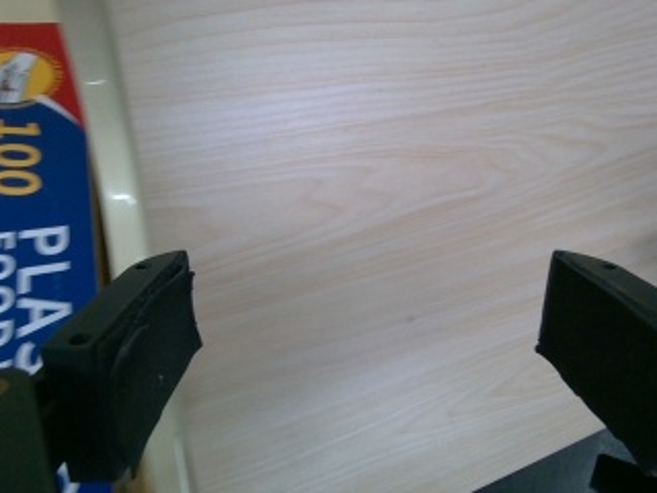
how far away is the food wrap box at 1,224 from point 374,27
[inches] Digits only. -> 9.6
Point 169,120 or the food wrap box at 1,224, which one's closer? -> food wrap box at 1,224
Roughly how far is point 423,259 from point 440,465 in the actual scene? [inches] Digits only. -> 6.2
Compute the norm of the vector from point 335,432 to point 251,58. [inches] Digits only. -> 9.8
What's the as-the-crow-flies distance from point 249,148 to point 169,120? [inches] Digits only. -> 1.9
